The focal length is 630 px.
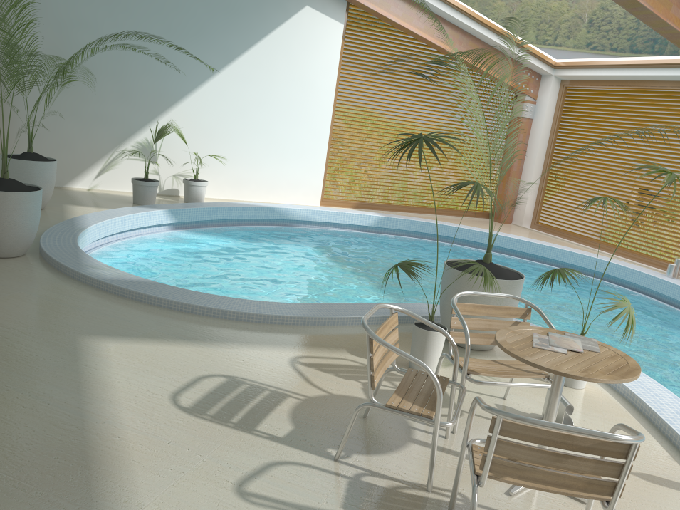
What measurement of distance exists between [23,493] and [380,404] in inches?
63.7

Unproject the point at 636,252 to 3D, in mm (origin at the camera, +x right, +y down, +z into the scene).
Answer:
(5220, -43, 11150)

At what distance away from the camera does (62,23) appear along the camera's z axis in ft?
30.8

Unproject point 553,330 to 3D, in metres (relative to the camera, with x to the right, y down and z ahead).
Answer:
(1.18, 0.41, 3.48)

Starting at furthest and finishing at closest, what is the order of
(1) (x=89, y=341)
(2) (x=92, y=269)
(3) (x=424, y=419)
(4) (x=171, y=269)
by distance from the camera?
(4) (x=171, y=269)
(2) (x=92, y=269)
(1) (x=89, y=341)
(3) (x=424, y=419)

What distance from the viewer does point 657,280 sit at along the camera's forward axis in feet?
30.2

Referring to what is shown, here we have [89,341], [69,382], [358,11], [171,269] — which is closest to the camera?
[69,382]

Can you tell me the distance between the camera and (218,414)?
3.50 m

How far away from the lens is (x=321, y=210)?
36.1 feet

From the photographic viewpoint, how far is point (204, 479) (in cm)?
289

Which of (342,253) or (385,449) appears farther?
(342,253)

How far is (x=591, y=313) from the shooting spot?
26.1 ft

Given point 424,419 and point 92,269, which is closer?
point 424,419

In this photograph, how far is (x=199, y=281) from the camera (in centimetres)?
689

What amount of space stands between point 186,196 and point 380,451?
302 inches

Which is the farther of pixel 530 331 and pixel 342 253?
pixel 342 253

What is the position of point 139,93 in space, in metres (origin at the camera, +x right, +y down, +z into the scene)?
(-3.20, -2.57, 10.06)

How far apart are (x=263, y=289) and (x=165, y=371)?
3018 millimetres

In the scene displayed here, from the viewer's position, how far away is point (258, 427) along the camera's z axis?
3.42 metres

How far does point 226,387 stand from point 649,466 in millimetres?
2517

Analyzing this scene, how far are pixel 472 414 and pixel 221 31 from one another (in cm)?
908

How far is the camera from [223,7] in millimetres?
10256

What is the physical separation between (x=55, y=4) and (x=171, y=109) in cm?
220
